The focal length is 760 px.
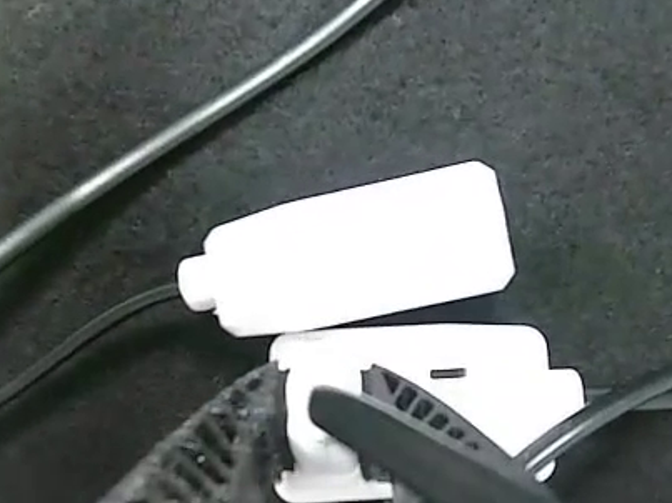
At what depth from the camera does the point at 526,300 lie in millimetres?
147

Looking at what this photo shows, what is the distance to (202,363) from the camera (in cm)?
14.7

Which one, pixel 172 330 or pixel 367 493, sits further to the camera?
pixel 172 330

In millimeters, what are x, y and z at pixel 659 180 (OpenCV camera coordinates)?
(65, -14, 149)

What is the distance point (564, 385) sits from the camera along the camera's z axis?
5.01 inches

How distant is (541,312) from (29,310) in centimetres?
9.9

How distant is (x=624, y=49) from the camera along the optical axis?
153 millimetres

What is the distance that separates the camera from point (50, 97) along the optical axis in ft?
0.51

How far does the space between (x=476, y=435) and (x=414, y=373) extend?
1.9cm

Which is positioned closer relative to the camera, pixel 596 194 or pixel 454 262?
pixel 454 262

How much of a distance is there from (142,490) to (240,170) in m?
0.07

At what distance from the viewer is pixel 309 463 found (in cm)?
11.6

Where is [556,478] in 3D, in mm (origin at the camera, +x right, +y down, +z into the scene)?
(42, 44, 142)

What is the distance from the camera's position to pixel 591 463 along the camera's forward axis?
14.2 cm

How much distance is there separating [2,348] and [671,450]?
130 millimetres

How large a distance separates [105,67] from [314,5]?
4.3 centimetres

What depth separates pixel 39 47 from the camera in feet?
0.51

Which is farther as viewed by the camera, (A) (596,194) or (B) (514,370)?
(A) (596,194)

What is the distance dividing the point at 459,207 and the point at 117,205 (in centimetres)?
6.9

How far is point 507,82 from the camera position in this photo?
15.3cm

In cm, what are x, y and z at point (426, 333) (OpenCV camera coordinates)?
(1.5, 1.4, 12.4)
